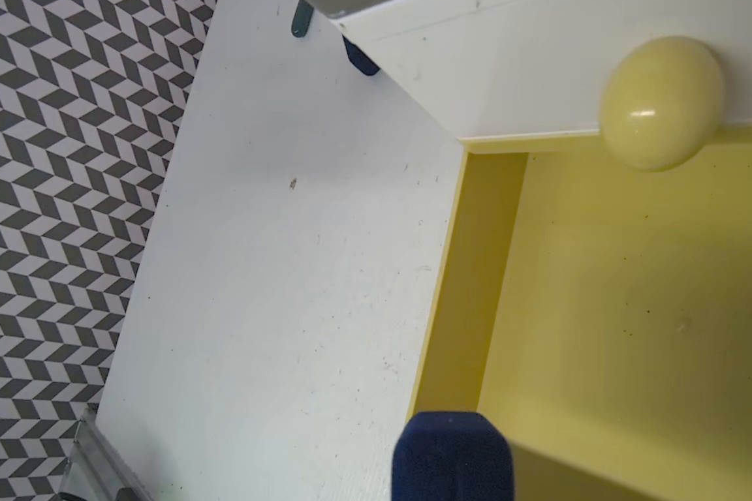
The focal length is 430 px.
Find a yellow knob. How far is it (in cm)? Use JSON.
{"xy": [664, 91], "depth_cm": 10.2}
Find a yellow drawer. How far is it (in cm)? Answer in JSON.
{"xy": [729, 338], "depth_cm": 17.8}
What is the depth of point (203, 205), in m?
0.499
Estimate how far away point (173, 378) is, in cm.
46.2
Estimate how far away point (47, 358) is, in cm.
56.0
